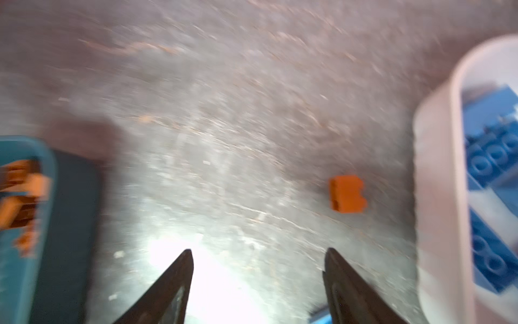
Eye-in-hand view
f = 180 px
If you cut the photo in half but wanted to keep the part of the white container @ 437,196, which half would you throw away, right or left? Left.
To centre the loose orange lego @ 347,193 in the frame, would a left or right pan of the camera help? Right.
